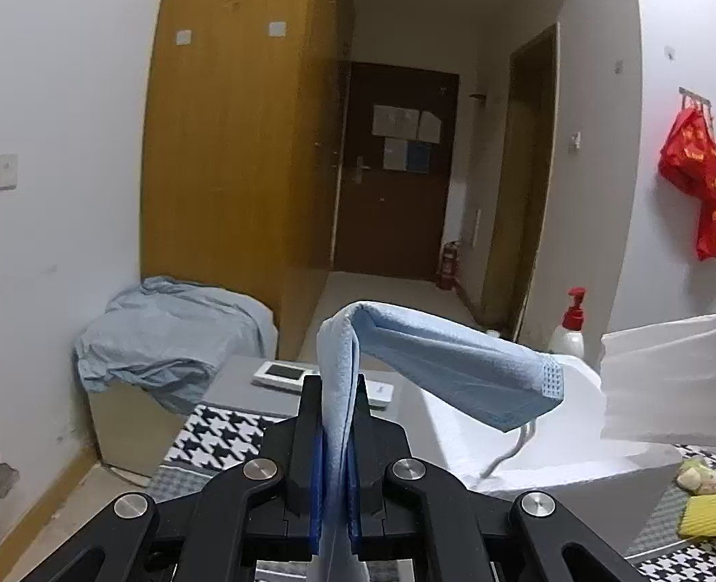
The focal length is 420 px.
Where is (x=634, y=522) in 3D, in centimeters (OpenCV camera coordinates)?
(19.7, 16.3, 21.2)

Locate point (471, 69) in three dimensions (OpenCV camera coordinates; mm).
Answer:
(1124, -2118, 3527)

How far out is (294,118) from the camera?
135.1 centimetres

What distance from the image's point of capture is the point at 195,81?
4.279 ft

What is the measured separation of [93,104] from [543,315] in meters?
2.169

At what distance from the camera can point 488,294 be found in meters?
2.988

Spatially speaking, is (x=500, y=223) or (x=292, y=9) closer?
(x=292, y=9)

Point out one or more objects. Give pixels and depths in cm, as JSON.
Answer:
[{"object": "remote", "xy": [284, 372], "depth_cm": 58.5}, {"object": "blue face mask", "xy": [438, 370], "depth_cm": 11.6}, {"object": "cloth-covered bin", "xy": [172, 336], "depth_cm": 117.7}]

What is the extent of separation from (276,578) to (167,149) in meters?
1.489

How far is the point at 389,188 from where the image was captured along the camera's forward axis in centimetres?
389.8

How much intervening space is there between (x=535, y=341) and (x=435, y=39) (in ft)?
9.873

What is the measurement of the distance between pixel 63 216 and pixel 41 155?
0.209 m

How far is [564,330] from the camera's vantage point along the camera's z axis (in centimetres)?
48.6

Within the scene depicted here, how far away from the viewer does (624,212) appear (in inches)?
53.25

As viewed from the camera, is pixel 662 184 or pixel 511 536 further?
pixel 662 184

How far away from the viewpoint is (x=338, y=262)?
411.3 centimetres

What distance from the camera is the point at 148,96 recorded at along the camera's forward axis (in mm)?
1316
